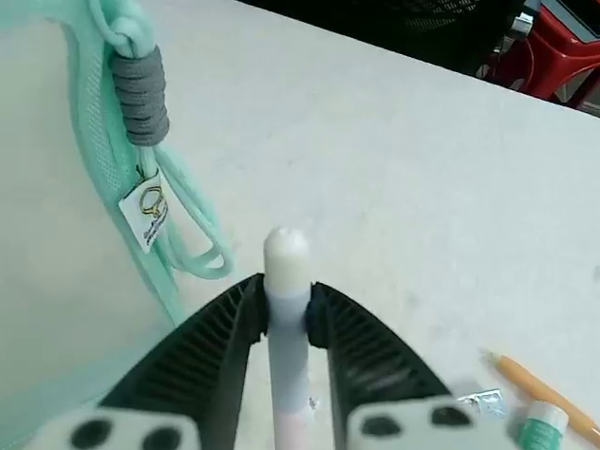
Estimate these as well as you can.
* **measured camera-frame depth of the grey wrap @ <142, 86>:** 134 mm
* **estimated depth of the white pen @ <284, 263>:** 123 mm
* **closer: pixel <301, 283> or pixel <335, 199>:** Pixel <301, 283>
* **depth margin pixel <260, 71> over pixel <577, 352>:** 77 mm
